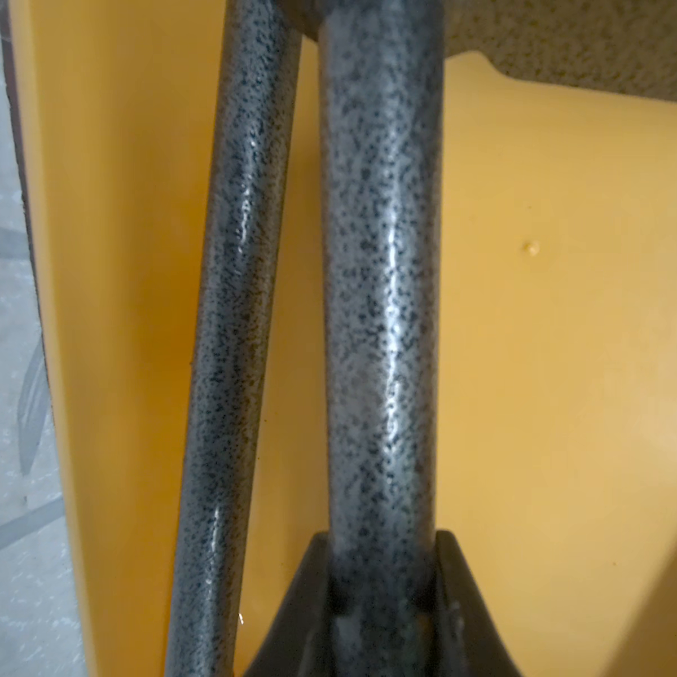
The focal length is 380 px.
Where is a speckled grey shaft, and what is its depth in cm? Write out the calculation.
Pixel: (261, 45)
Edges: (196, 336), (266, 342)
Apparent size = √((266 − 196)² + (342 − 336)²) = 70 px
True size ≈ 2.0 cm
Distance = focal length × true size / apparent size = 380 × 2.0 / 70 = 10.9 cm
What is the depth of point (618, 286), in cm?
11.4
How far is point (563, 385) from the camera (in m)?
0.126
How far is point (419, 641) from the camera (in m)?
0.064
